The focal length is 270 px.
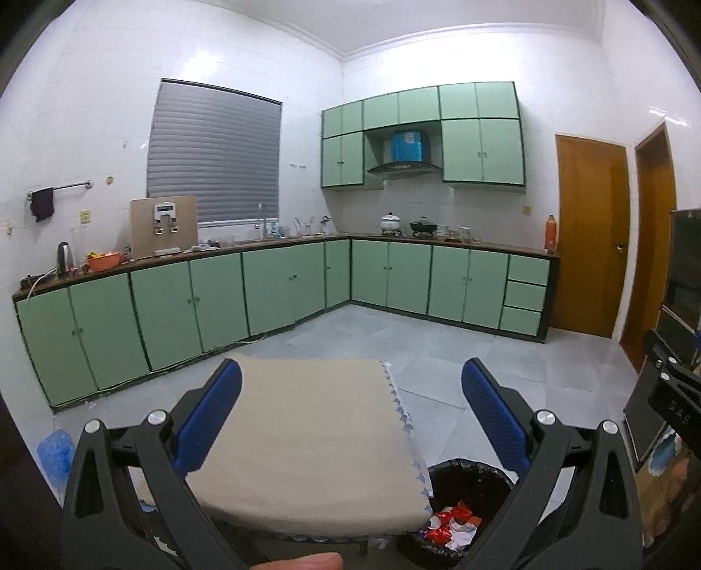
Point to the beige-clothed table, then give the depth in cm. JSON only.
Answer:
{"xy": [306, 438], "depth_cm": 53.0}

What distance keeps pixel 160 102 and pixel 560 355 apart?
13.146 feet

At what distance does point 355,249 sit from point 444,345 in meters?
1.437

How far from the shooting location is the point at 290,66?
239.9 centimetres

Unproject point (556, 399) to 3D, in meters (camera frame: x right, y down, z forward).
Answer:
(1.273, 0.695, 1.216)

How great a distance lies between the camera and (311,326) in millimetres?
2504

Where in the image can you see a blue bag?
(54, 451)

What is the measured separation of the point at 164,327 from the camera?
1462 millimetres

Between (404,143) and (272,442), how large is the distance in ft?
9.535

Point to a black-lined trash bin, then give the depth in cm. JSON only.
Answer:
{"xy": [471, 480], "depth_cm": 59.8}

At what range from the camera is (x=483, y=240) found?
2582 mm

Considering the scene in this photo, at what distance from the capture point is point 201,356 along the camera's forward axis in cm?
171.5

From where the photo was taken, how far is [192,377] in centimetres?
151.3

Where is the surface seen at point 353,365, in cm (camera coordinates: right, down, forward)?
(0.5, 24.9, 84.5)

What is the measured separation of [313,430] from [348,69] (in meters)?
4.330

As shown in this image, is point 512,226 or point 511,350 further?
point 512,226

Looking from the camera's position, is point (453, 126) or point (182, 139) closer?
point (182, 139)

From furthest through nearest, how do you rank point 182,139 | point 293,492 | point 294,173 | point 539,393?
point 294,173
point 182,139
point 539,393
point 293,492

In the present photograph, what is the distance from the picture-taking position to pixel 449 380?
5.197ft

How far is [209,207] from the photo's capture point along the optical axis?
2099mm
